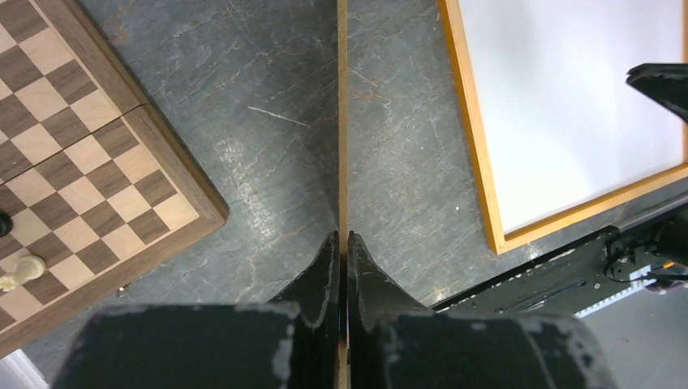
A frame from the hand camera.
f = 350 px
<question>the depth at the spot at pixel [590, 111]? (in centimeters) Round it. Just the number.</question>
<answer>46</answer>
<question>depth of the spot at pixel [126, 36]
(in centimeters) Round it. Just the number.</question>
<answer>34</answer>
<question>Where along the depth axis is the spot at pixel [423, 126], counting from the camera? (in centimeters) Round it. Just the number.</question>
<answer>42</answer>
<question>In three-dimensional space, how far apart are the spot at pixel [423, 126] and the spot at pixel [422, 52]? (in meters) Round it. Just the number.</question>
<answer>0.08</answer>
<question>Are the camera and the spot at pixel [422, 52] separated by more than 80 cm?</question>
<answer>No</answer>
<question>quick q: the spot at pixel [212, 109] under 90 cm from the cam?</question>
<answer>Yes</answer>
